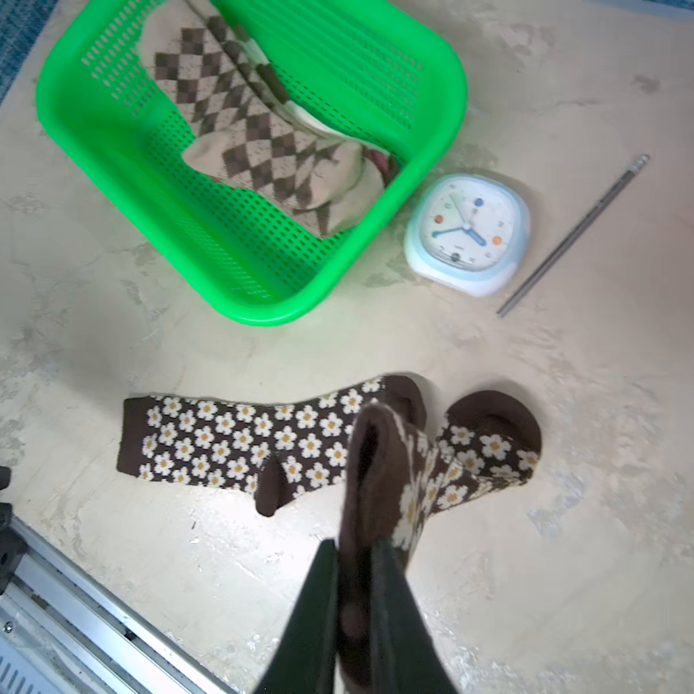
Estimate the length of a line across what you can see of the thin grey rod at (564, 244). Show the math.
True size: about 19.2 cm
Edge pixels: (500, 315), (647, 154)
Size in pixels = sqrt((647 - 500)^2 + (315 - 154)^2) = 218 px
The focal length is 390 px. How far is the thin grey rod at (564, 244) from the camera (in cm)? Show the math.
Depth = focal length * true size / size in pixels = 390 * 19.2 / 218 = 34.3 cm
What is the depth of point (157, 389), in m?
0.41
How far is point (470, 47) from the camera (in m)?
0.41
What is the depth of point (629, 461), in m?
0.32
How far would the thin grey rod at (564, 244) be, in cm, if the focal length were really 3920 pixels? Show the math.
Depth = focal length * true size / size in pixels = 3920 * 19.2 / 218 = 345.2 cm
